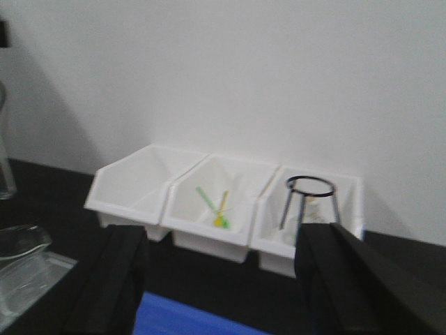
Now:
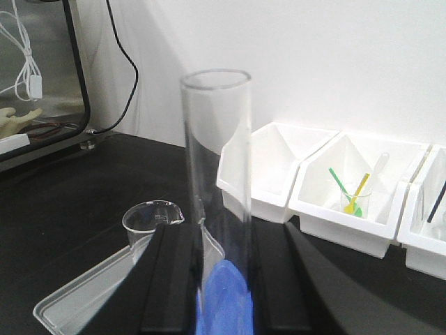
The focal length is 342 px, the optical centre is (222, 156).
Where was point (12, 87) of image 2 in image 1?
out of view
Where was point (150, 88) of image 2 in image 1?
[20, 107]
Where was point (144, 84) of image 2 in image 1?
[13, 103]
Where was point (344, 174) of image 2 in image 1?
[215, 191]
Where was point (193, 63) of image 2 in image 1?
[68, 83]
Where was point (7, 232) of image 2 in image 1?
out of view
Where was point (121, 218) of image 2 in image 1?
out of view
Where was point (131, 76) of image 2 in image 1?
out of view
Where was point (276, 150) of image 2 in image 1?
[154, 171]
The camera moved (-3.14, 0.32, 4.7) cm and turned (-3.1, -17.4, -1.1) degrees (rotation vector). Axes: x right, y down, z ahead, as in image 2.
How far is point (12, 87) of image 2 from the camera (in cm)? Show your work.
In image 1: out of view, so can't triangulate
Depth ≈ 84.9 cm
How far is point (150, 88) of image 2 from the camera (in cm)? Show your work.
In image 1: (20, 107)
Lens distortion: small
Corrected for the turn = (20, 107) rotated by (3.1, 17.4, 1.1) degrees = (142, 92)
Parallax in x = 142 - 150 = -8 px, too small to triangulate
Depth ≈ 100.3 cm
